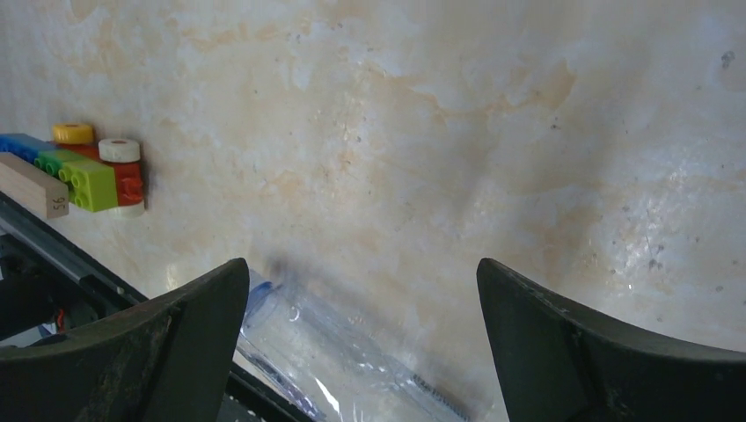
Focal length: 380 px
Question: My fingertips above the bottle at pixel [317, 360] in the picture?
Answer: yes

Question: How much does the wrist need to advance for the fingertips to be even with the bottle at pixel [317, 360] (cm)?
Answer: 1.7

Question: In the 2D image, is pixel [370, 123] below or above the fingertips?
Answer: above

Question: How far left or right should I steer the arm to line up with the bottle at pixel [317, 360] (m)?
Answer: left 0.037

